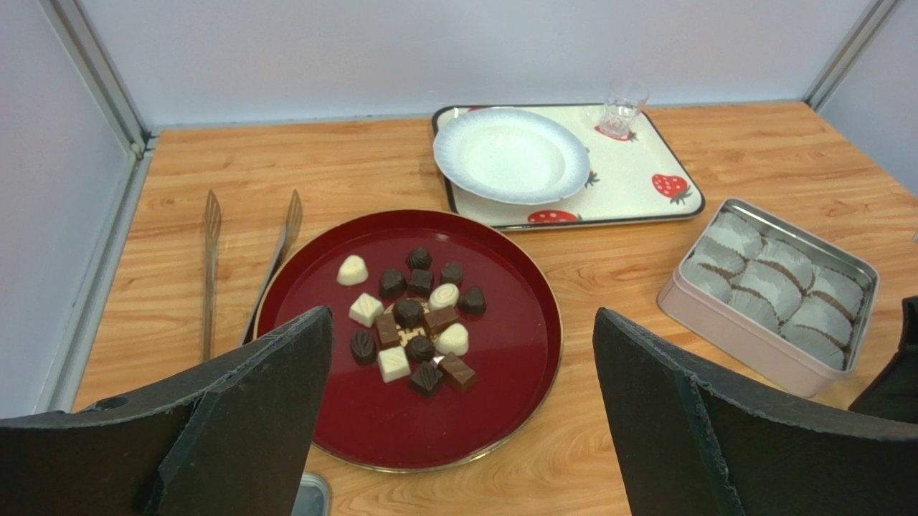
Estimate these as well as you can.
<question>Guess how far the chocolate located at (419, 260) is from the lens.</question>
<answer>around 20.6 inches</answer>
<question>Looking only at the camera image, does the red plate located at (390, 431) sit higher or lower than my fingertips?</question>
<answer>lower</answer>
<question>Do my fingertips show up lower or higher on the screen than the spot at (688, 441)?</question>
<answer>higher</answer>
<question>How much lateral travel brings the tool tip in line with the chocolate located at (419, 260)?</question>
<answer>left 2.1 inches</answer>
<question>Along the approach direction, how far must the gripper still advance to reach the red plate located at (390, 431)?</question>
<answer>around 2.7 inches</answer>
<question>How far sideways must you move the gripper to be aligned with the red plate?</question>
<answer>left 2.6 inches</answer>
